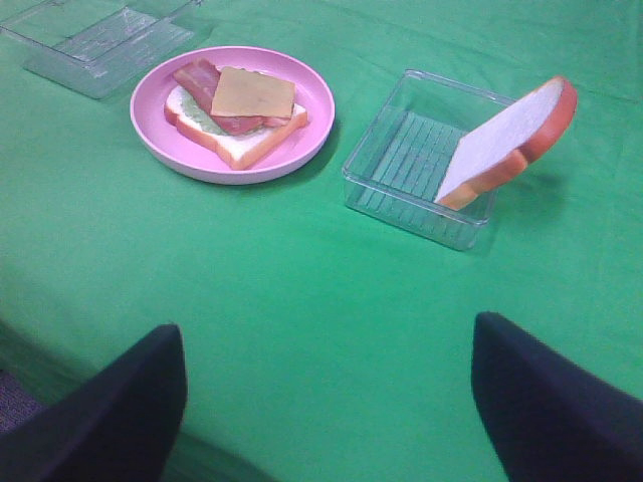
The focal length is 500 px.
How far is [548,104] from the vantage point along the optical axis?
0.41m

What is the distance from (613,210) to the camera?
506 mm

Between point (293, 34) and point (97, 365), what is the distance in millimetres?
485

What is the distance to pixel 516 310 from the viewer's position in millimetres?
418

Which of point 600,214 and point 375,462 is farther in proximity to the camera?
point 600,214

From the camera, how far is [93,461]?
0.07 metres

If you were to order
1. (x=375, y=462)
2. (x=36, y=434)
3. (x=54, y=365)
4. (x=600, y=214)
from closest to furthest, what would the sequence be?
(x=36, y=434)
(x=375, y=462)
(x=54, y=365)
(x=600, y=214)

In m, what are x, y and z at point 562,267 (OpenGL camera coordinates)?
(0.215, -0.040, -0.452)

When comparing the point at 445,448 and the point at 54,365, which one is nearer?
the point at 445,448

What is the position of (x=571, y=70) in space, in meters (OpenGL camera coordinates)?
(0.333, 0.202, -0.675)

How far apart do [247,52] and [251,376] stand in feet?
1.25

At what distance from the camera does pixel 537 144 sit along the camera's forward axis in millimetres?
394

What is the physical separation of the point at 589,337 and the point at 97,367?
379mm

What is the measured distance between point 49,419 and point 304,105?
1.650ft

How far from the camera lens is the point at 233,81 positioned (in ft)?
1.75

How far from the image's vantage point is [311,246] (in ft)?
1.45

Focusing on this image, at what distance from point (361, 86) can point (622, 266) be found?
33.8 centimetres

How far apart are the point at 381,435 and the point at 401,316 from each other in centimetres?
9.5

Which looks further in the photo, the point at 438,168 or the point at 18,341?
the point at 438,168

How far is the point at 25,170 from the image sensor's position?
0.47 meters

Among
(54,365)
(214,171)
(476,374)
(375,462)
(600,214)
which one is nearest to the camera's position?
(476,374)

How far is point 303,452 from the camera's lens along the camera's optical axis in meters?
0.33

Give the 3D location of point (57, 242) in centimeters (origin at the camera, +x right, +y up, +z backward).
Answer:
(-22.0, -1.7, -42.2)
